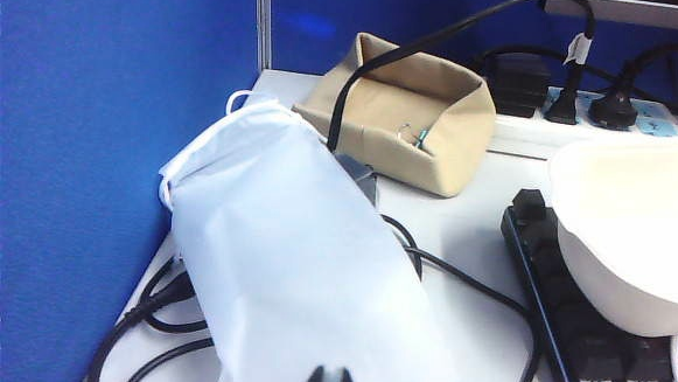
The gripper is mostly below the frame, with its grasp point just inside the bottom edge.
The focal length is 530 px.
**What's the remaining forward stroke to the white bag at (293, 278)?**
115 mm.

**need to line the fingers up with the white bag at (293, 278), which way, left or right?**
Left.

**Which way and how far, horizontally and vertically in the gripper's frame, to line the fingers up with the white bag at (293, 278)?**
Left: 32 mm, down: 78 mm.

